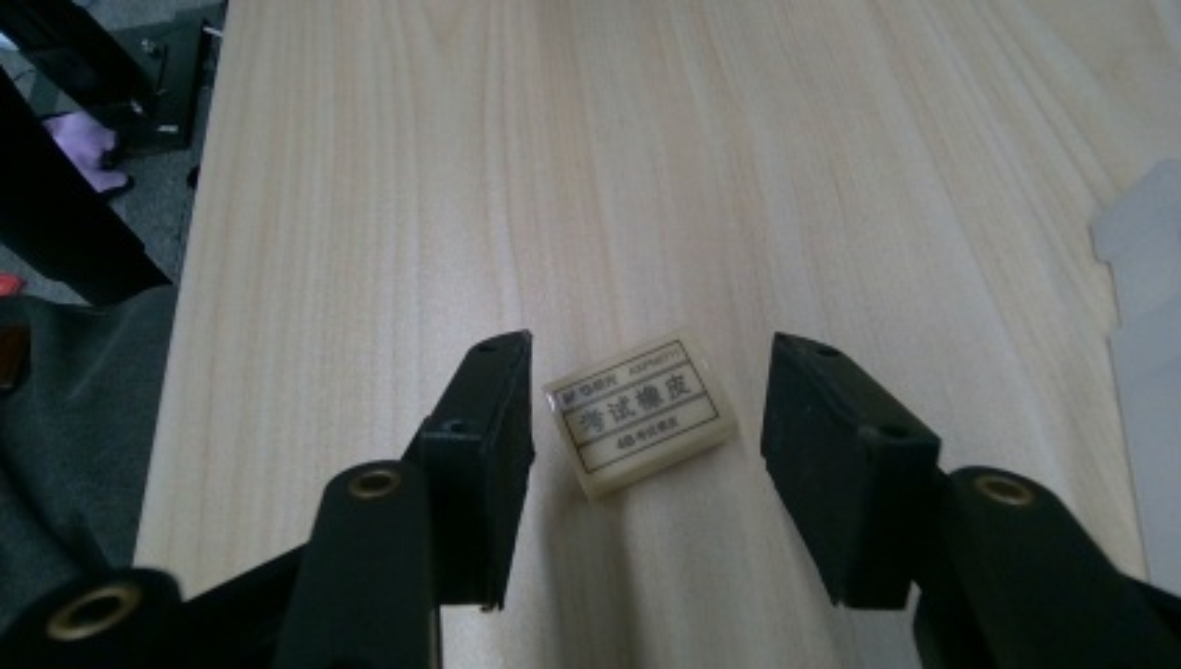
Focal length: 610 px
> The small yellowish eraser width? Answer in centimeters.
3.1 centimetres
> Find the distance between the small yellowish eraser and the camera. Answer in centimeters.
11.6 centimetres
